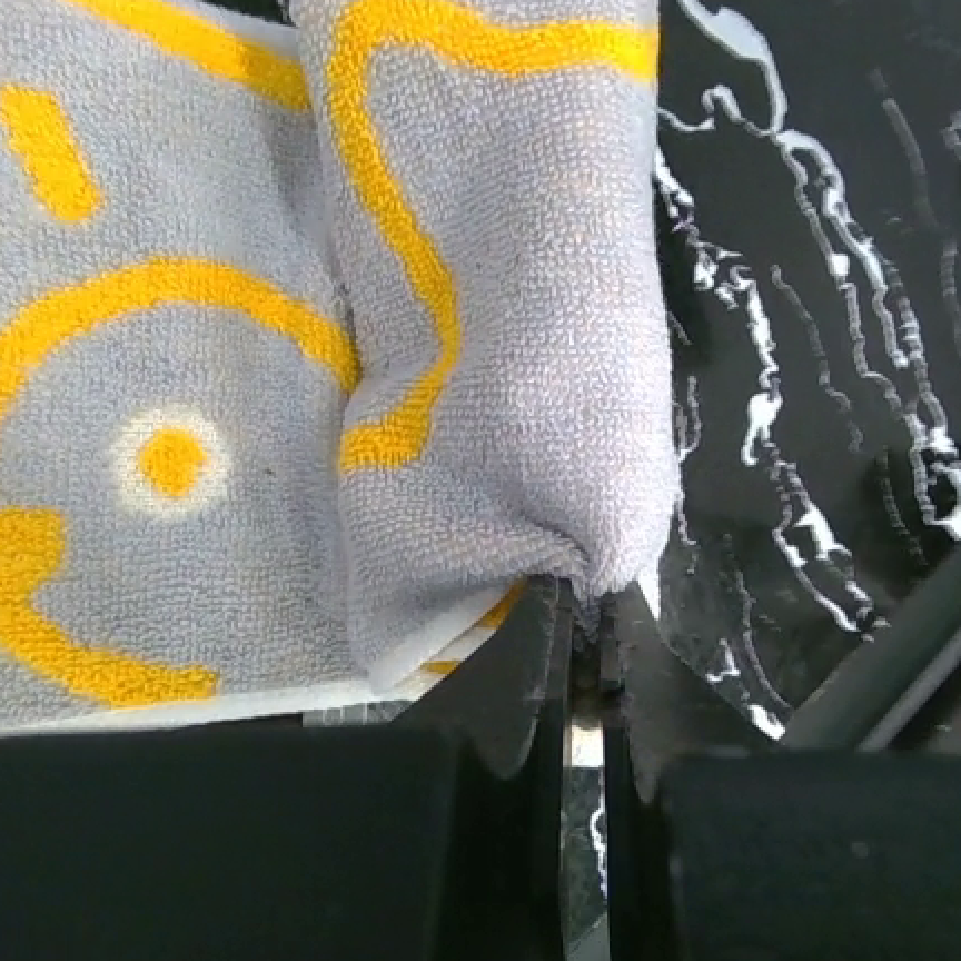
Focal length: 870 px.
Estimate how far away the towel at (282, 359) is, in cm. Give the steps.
Real size ≈ 12.8 cm
Edge pixels: (282, 25), (282, 710)
Size in the image = 710 - 25 = 685 px
Depth = focal length · real size / size in the image = 870 · 12.8 / 685 = 16.3 cm
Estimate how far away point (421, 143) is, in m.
0.14
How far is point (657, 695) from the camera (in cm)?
9.0
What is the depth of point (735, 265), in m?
0.23
